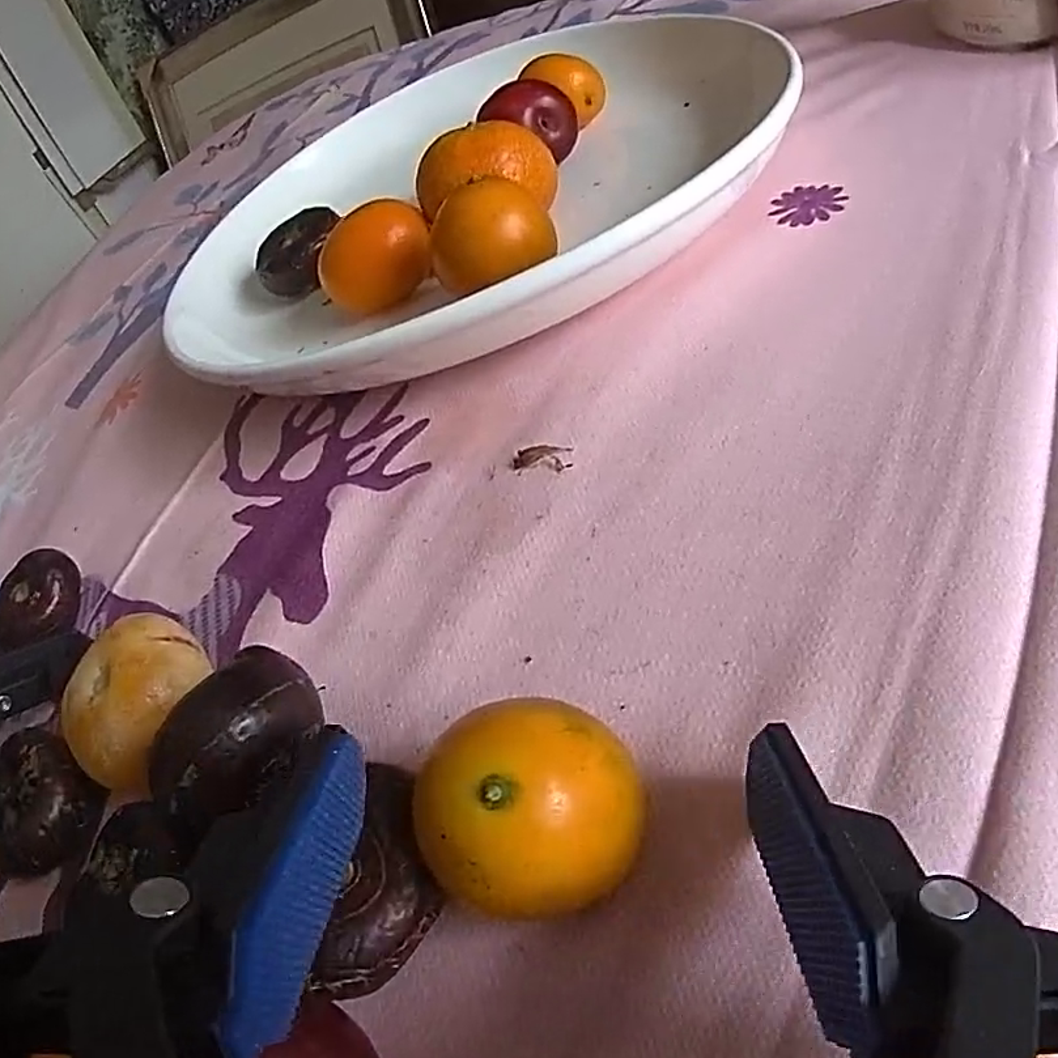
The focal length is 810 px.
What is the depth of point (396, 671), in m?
0.17
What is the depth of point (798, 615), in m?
0.15
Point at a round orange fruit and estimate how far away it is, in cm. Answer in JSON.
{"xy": [527, 799], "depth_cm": 10.8}
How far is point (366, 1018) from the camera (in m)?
0.12
